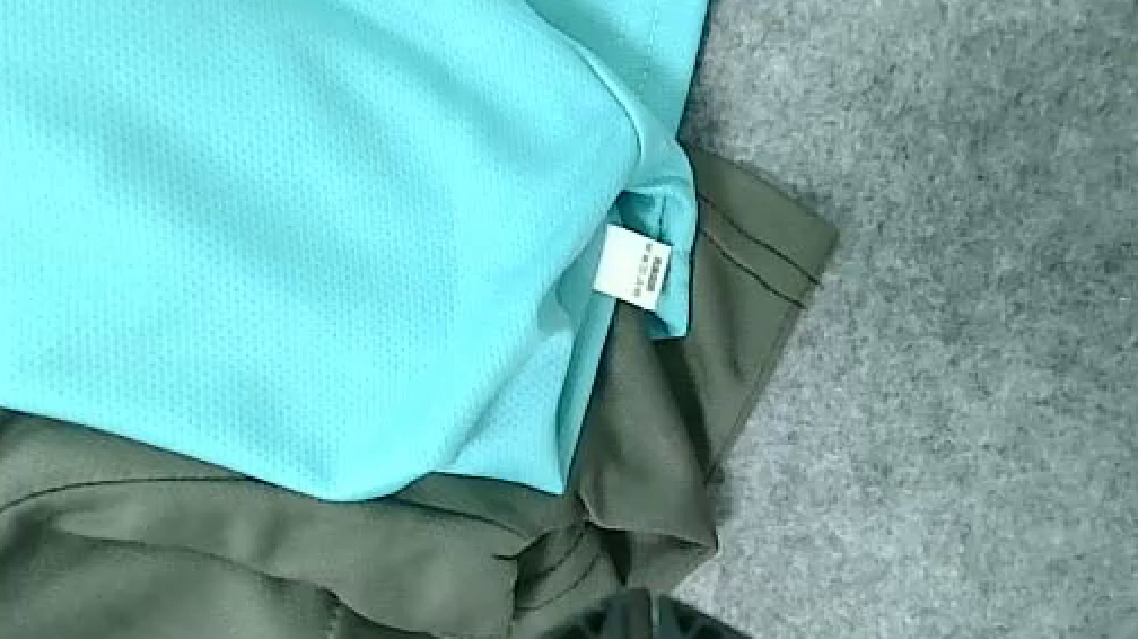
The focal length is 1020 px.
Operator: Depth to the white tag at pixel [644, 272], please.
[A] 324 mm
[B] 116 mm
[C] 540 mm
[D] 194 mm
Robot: [D]
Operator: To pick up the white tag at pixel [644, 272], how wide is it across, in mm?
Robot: 13 mm
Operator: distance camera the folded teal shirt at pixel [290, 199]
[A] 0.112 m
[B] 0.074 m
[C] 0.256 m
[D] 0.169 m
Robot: [D]
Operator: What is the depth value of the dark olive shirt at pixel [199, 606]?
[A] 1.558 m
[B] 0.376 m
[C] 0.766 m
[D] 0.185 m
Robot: [D]
